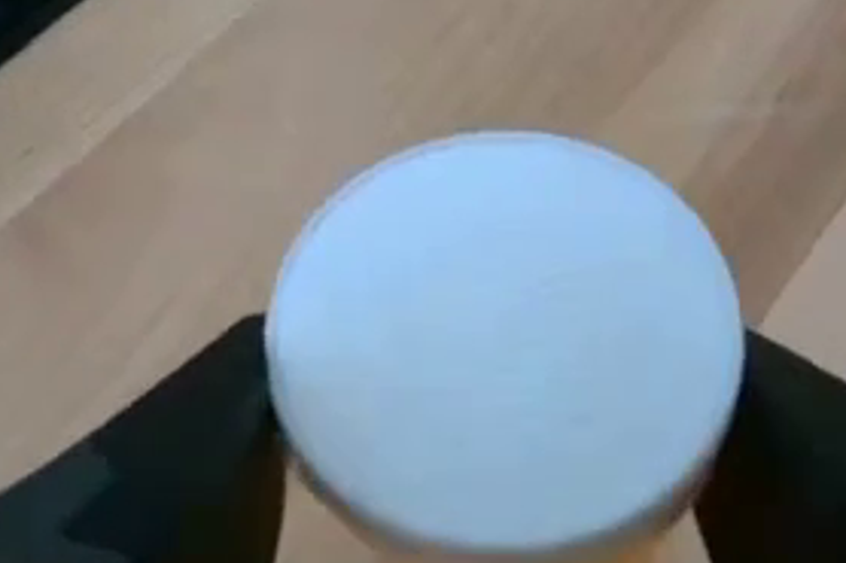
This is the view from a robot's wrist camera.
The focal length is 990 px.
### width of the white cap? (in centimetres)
4.2 cm

